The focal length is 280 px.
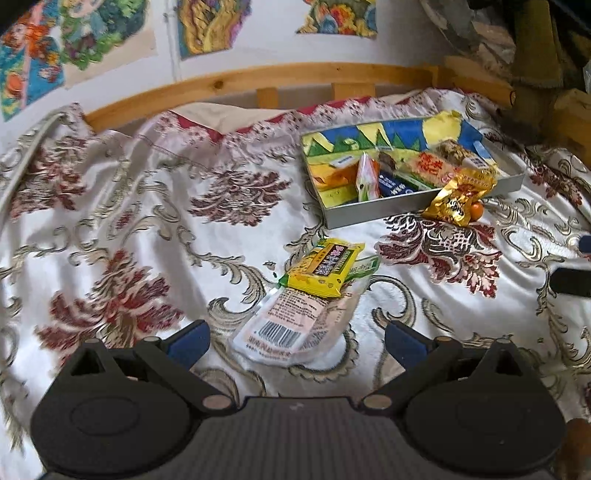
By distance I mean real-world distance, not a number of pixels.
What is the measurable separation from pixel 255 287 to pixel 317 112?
1.341ft

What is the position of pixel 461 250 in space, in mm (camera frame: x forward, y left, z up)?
(265, -180, 7)

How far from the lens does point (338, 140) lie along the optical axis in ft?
1.632

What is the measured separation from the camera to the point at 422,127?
489mm

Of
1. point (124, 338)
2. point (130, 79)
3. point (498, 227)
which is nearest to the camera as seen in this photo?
point (124, 338)

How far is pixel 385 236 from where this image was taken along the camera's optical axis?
0.324m

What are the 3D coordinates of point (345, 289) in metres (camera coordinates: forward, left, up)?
(0.244, -0.043, -0.030)

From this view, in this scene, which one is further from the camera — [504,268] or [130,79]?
[130,79]

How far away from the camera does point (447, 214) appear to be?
0.971 ft

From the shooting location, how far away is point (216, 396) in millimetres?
61

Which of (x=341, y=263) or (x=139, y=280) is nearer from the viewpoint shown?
(x=139, y=280)

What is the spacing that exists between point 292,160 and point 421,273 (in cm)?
33.5

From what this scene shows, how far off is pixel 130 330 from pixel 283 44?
67.8 centimetres

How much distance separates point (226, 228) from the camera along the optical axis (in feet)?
1.157

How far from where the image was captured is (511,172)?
0.347 m

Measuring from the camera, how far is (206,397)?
6.0cm

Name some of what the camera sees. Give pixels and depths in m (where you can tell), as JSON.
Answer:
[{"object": "yellow snack bar", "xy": [327, 266], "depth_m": 0.269}, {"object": "wooden rail", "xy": [259, 79], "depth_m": 0.514}, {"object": "small orange", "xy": [477, 209], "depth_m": 0.294}, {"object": "clear pink packet", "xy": [296, 325]}, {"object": "floral satin bedspread", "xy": [148, 222], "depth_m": 0.292}, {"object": "gold packet", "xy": [460, 198], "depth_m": 0.295}]

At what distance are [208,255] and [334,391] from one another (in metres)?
0.218
